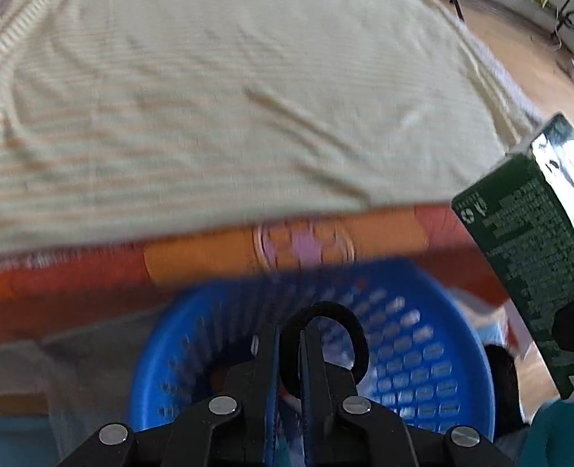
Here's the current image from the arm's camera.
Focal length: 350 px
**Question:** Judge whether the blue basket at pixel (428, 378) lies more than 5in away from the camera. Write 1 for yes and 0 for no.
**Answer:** 1

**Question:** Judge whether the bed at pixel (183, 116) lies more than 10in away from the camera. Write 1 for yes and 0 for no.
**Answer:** 0

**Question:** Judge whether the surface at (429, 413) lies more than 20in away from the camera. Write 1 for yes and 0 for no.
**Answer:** 0

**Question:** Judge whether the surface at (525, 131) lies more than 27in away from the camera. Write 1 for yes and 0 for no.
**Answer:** 0

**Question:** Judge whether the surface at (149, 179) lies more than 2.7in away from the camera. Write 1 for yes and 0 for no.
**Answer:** 1

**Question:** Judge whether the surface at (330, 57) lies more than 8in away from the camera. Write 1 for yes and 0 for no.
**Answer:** 1

